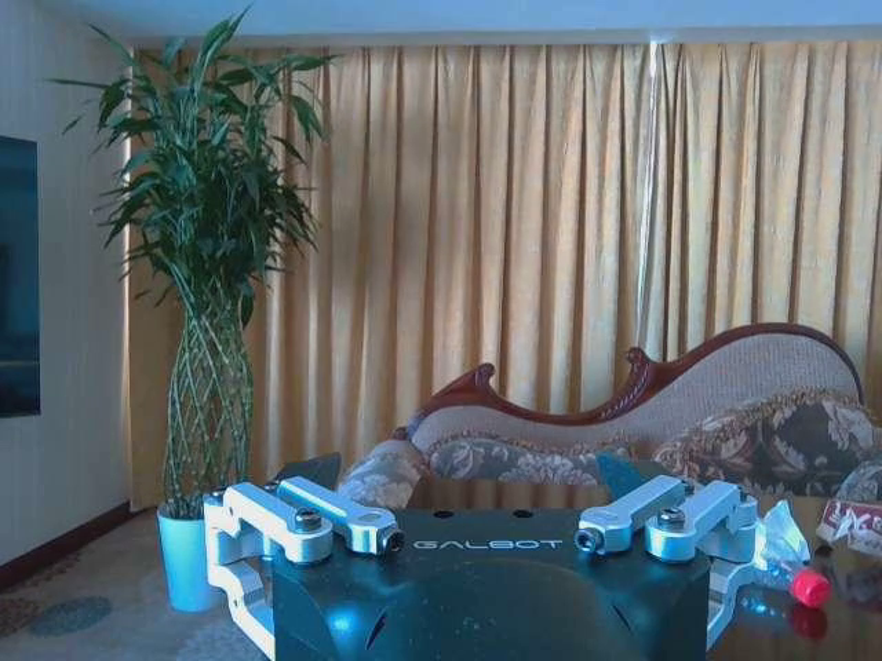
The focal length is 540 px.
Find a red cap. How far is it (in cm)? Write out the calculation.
Pixel: (809, 588)
Edges: (803, 602), (818, 573)
Apparent span = sqrt((818 - 803)^2 + (602 - 573)^2) = 33 px
True span: about 3.2 cm
Distance = focal length * true span / apparent span = 540 * 3.2 / 33 = 52.4 cm
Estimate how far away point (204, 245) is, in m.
1.872
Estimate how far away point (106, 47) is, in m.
2.509
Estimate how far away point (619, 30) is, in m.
2.328
